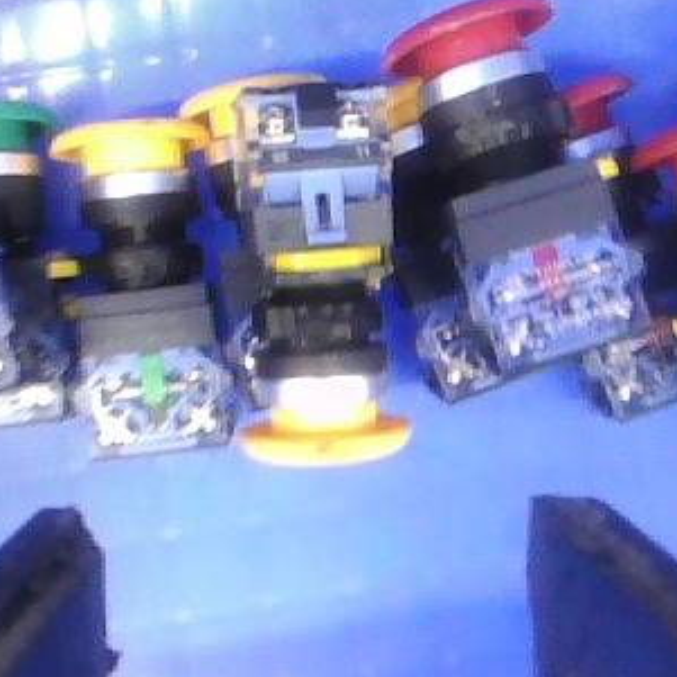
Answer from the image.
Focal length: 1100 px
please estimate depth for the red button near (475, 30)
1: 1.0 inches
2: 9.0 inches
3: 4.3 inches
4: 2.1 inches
2: 9.0 inches
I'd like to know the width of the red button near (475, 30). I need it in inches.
0.5 inches.
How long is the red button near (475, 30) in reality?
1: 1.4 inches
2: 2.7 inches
1: 1.4 inches
